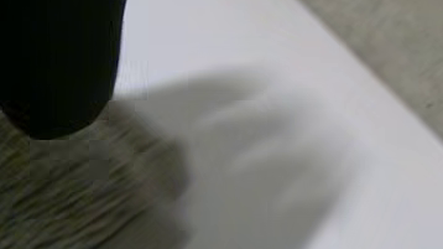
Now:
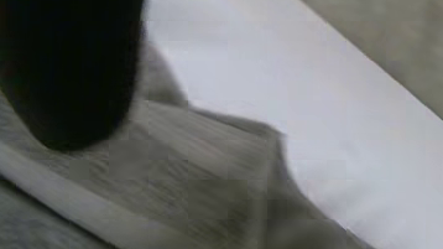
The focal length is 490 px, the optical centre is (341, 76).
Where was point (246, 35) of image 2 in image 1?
out of view
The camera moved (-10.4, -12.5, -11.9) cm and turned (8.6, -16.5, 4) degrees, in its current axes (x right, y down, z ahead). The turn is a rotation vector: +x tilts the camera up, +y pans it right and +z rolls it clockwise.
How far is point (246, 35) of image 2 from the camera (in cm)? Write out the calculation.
In image 1: out of view, so can't triangulate
Estimated depth ≈ 54.2 cm
